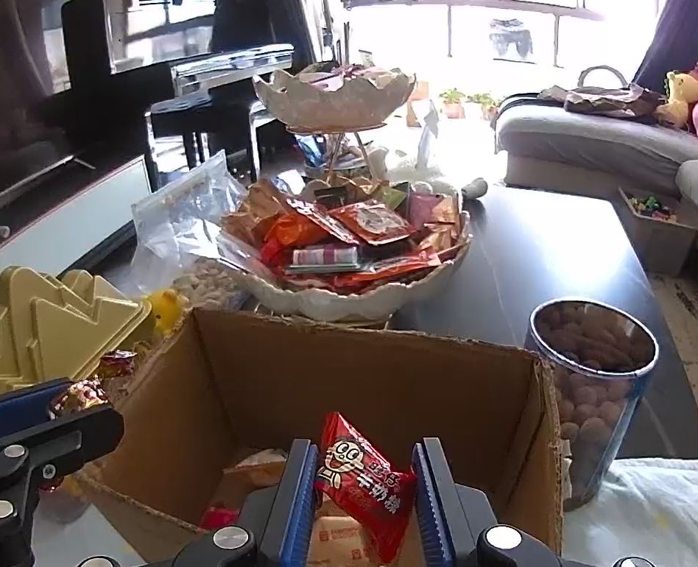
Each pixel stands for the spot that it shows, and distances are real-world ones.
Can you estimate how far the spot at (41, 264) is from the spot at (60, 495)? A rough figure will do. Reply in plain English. Looks like 112 centimeters.
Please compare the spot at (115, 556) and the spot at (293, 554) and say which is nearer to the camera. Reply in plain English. Closer: the spot at (293, 554)
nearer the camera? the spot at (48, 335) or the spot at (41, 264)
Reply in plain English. Closer: the spot at (48, 335)
